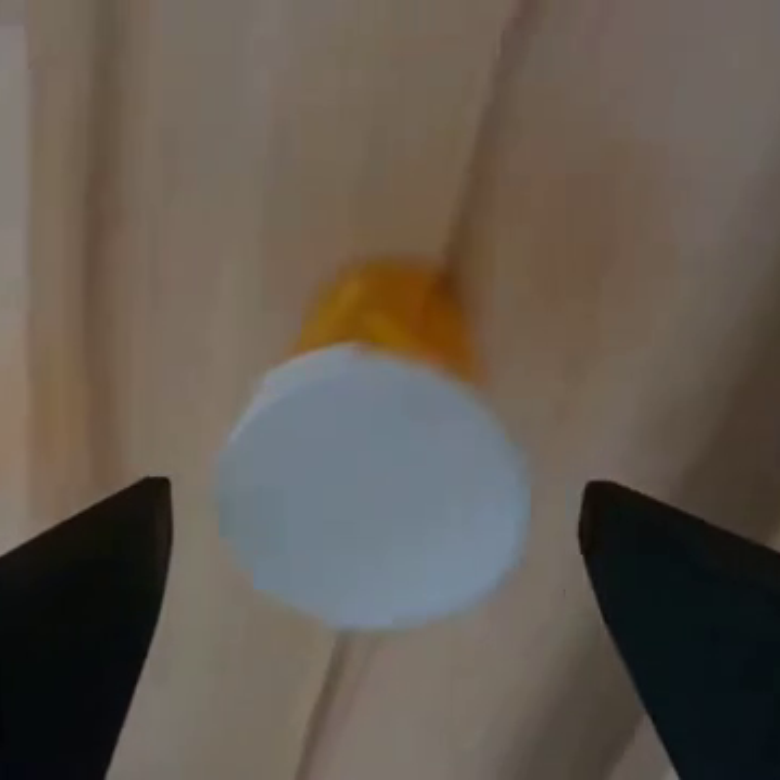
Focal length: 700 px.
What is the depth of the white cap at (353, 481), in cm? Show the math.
Physical span ≈ 4.3 cm
Opposite edges: (238, 424), (514, 562)
Span in pixels = sqrt((514 - 238)^2 + (562 - 424)^2) = 309 px
Distance from the camera = focal length * physical span / span in pixels = 700 * 4.3 / 309 = 9.7 cm
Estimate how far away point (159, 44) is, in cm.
14.0
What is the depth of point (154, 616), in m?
0.098
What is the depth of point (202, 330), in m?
0.166
